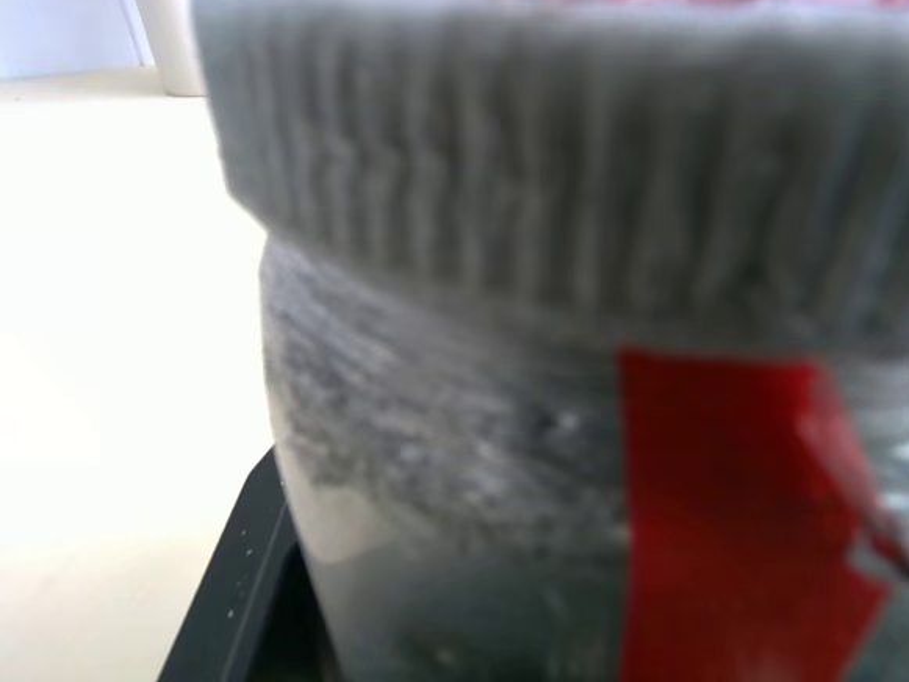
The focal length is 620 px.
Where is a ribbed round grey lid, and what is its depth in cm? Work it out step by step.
Pixel: (756, 177)
Endpoints: (580, 338), (615, 1)
Span in the image = sqrt((615 - 580)^2 + (338 - 1)^2) = 339 px
True span ≈ 3.1 cm
Depth = focal length * true span / span in the image = 620 * 3.1 / 339 = 5.7 cm
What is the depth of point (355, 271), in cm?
7.2
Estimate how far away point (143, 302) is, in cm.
23.2
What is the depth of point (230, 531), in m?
0.067
